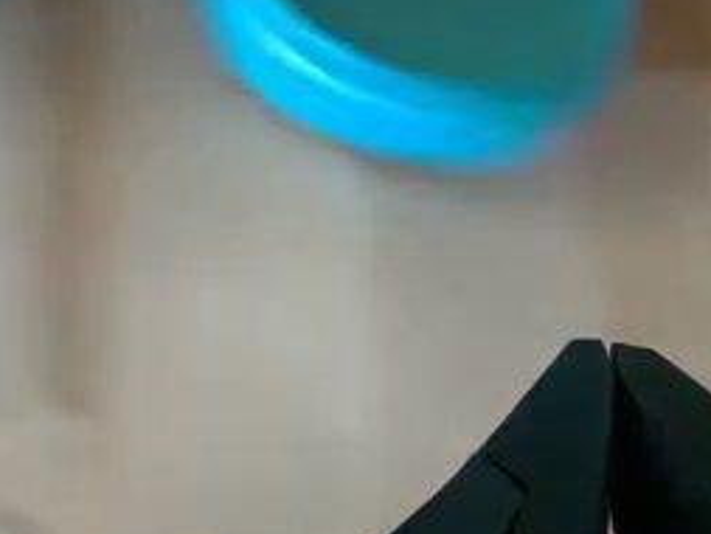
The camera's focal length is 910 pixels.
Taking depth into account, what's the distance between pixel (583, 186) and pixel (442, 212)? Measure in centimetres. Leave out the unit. 3.1
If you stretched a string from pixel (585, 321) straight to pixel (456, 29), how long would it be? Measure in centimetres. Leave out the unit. 6.0
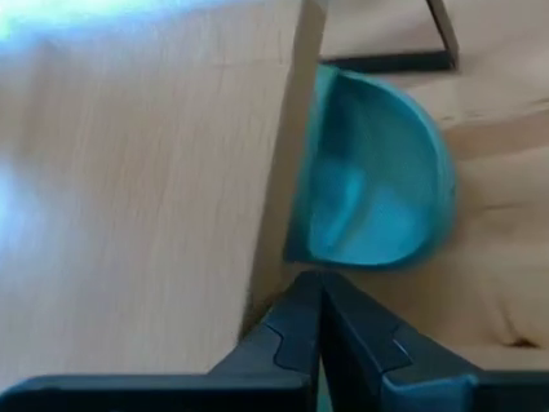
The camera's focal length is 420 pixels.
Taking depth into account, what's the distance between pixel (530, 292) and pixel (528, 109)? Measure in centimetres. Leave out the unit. 8.4
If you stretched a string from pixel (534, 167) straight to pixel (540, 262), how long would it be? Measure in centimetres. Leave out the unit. 4.3
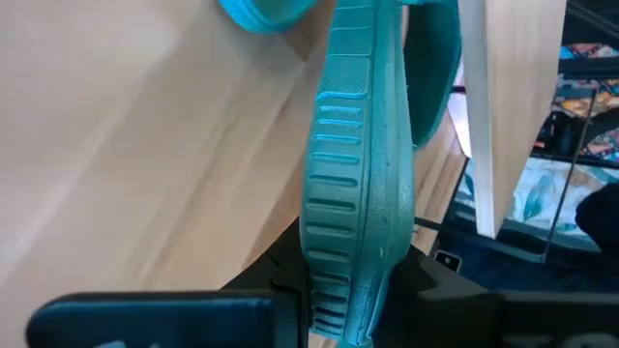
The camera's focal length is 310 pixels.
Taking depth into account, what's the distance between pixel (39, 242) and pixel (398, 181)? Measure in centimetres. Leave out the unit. 17.7
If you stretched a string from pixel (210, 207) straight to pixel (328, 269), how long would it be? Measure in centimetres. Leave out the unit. 16.5
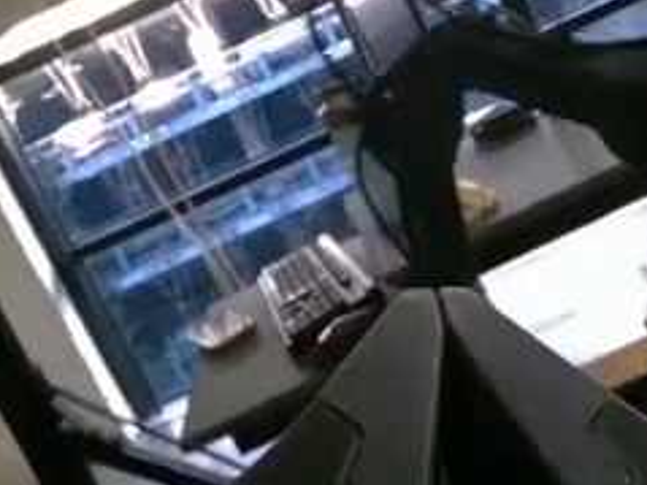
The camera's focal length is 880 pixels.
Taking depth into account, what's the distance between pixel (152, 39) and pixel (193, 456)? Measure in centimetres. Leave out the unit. 283.9
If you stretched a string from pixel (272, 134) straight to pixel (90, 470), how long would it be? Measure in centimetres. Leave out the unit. 281.6
